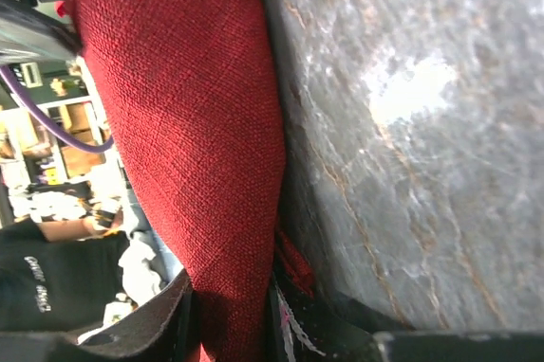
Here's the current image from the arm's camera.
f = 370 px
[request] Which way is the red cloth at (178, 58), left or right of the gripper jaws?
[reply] Left
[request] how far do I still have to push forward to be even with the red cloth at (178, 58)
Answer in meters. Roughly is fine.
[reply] Approx. 0.01 meters
